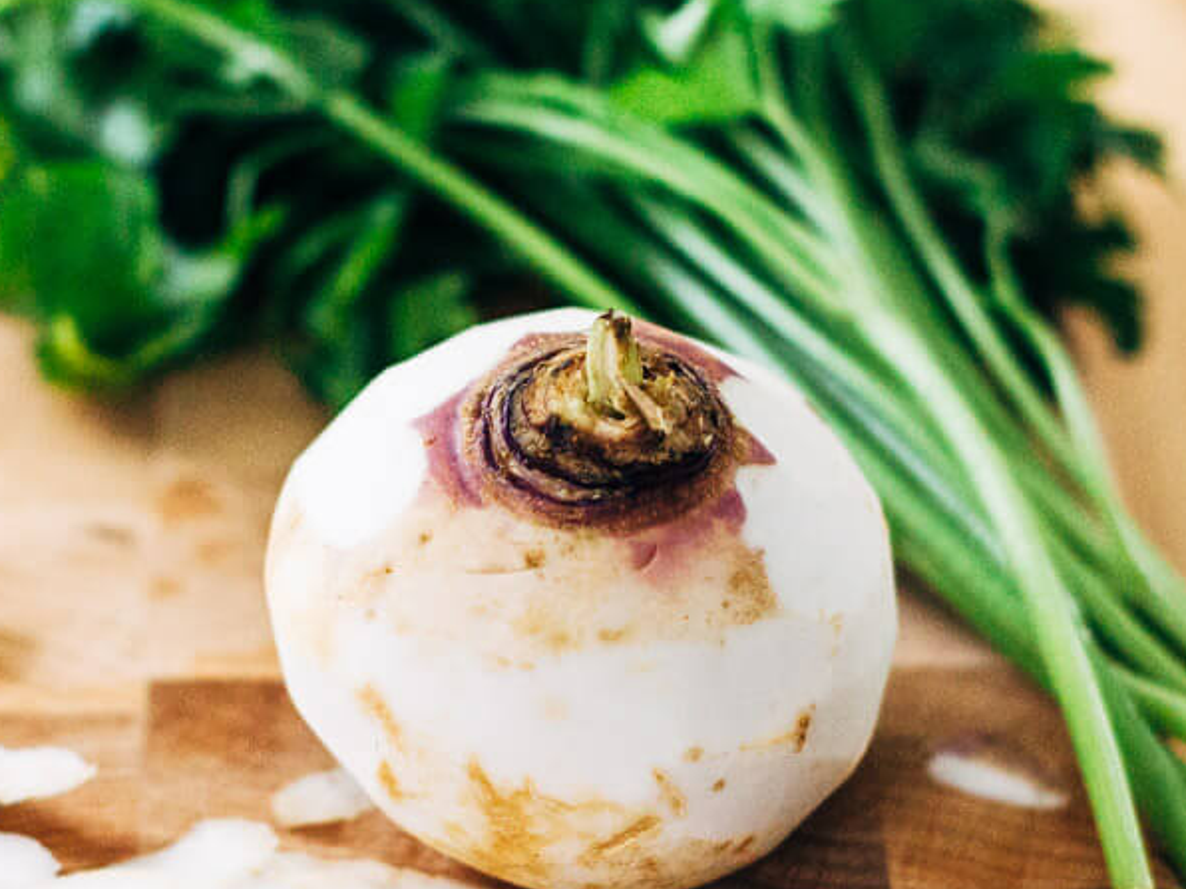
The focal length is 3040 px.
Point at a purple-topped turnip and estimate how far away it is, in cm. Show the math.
Position in the image: (584, 605)
Opposite edges: (279, 502), (876, 703)
Size in pixels = √((876 - 279)² + (703 - 502)²) = 630 px
True size ≈ 7.8 cm
Distance from the camera = focal length · true size / size in pixels = 3040 · 7.8 / 630 = 37.6 cm
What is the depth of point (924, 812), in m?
0.419
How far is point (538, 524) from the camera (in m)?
0.370
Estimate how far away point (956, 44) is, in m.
0.492
